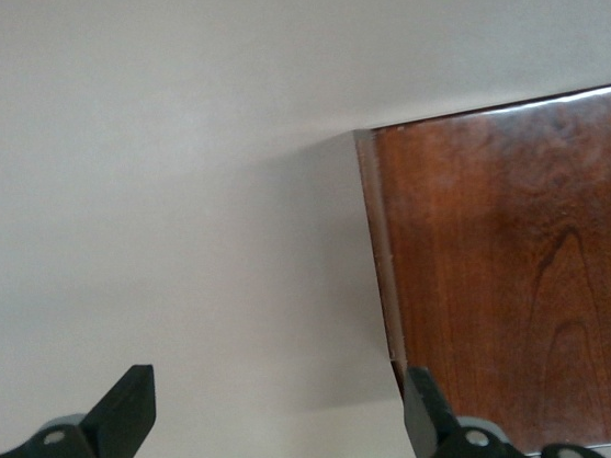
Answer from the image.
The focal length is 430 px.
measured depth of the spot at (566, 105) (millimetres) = 347
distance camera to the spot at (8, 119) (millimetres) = 580
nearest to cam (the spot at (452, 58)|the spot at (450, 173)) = spot at (450, 173)
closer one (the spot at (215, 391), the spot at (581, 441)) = spot at (581, 441)
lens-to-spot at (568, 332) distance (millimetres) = 391
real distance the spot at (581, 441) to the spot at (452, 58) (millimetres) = 453
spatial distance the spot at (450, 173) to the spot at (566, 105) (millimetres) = 107
